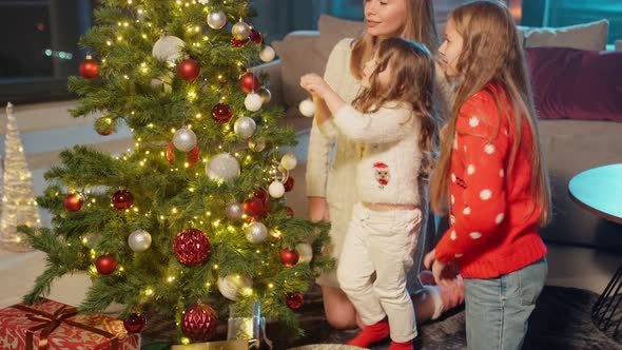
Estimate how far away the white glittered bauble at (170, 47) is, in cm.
193.3
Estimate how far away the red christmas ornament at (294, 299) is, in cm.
217.0
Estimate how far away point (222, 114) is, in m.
1.955
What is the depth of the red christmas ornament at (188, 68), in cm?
189.6
